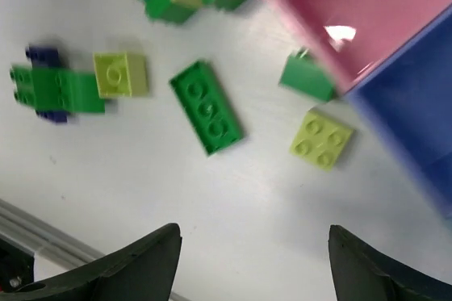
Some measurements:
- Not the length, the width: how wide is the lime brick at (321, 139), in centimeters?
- 3.1 cm
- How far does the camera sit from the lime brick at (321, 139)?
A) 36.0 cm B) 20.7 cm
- B)
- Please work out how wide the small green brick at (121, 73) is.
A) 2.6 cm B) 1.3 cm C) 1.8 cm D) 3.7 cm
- D)
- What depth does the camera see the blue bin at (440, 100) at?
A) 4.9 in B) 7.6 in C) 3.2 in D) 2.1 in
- B)
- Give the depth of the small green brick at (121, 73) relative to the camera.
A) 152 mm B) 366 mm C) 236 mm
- C)
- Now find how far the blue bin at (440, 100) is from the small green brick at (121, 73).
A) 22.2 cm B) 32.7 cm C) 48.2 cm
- A)
